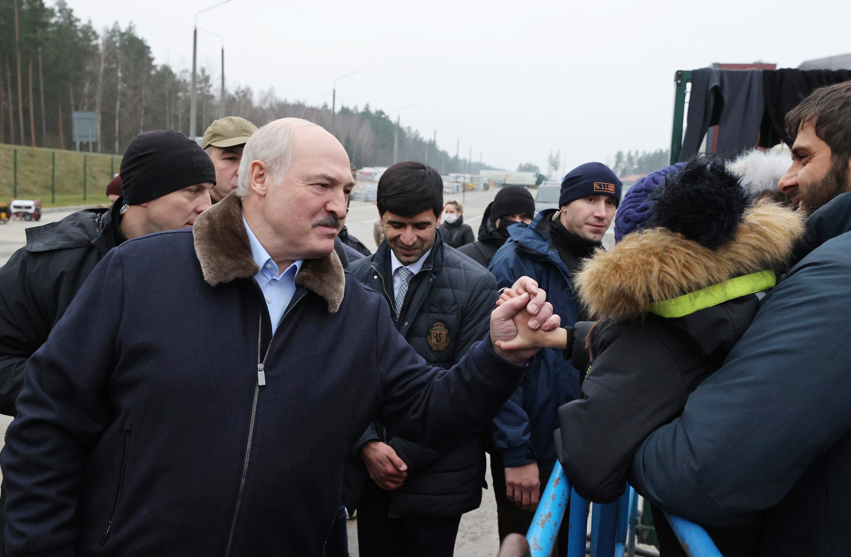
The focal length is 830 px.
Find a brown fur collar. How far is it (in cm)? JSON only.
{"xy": [682, 263], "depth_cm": 136.6}
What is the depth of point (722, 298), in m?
1.367
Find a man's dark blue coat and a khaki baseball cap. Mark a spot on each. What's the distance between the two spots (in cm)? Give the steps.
Man's dark blue coat: pixel (550, 367), depth ≈ 228.7 cm
Khaki baseball cap: pixel (228, 132), depth ≈ 265.9 cm
Difference across the image ≈ 120.6 cm
Depth difference = 265.9 - 228.7 = 37.2 cm
Total distance = √(difference across the image² + depth difference²) = √(120.6² + 37.2²) = 126.2 cm
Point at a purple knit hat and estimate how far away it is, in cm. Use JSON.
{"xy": [639, 202], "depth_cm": 155.5}
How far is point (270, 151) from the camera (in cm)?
168.6
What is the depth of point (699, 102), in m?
2.936
